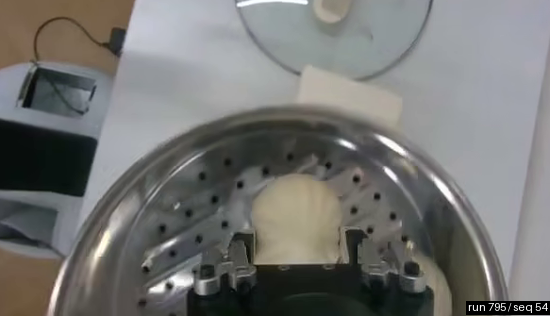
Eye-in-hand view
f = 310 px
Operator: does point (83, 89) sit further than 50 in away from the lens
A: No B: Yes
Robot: A
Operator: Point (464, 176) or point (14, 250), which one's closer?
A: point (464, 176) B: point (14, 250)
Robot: A
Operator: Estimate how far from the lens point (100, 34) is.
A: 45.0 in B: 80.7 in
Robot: A
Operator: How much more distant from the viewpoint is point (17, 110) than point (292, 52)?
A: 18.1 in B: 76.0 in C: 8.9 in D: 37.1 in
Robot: A
